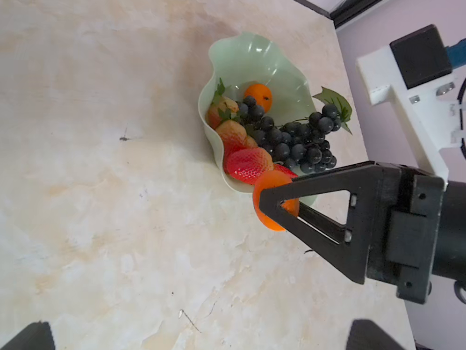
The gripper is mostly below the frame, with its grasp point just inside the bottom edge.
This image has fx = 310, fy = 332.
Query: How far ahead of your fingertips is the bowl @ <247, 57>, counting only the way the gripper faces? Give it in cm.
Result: Something like 38.4 cm.
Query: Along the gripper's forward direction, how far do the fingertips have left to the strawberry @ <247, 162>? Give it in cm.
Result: Close to 24.8 cm.
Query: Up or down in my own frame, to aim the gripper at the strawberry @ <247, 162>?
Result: It's down.
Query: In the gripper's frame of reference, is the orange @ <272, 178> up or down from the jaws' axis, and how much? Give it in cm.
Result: The gripper should go 3.1 cm down.
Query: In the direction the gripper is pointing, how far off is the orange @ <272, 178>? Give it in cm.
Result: The orange @ <272, 178> is 14.8 cm ahead.
